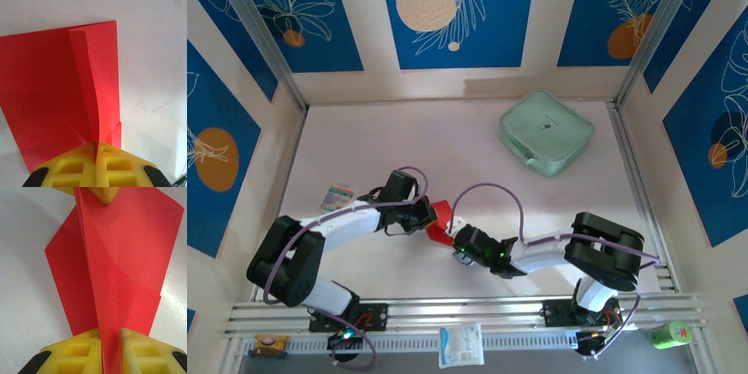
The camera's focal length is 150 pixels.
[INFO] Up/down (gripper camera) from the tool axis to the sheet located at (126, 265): up
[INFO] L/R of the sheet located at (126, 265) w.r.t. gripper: right
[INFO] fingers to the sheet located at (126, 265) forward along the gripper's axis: 4.6 cm
